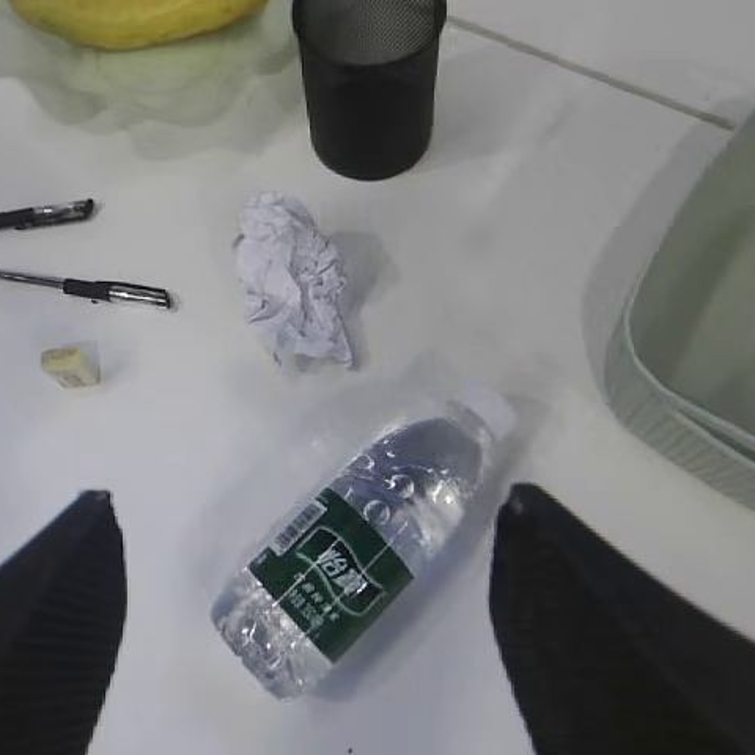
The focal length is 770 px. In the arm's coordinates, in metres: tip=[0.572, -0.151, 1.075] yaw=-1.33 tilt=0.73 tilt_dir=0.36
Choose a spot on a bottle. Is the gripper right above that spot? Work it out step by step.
Bottle: at (354, 557)
Going straight down, the gripper lands at: (346, 557)
Gap right in the image ≈ 0.003 m
Gap up in the image ≈ 0.000 m
Image right, in the arm's axes = (cos(yaw), sin(yaw)) = (cos(-1.33), sin(-1.33)) = (0.238, -0.971)
Image up, in the arm's axes = (-sin(yaw), cos(yaw)) = (0.971, 0.238)
Move = gap right · image right + gap up · image up = 0.003 · (0.238, -0.971) + 0.000 · (0.971, 0.238) = (0.001, -0.003) m
New position = tip + move = (0.572, -0.151) + (0.001, -0.003) = (0.573, -0.154) m
Length of the move = √(0.001² + (-0.003)²) = 0.003 m
Lined up (within 0.02 m)? 0.003 < 0.02, so yes
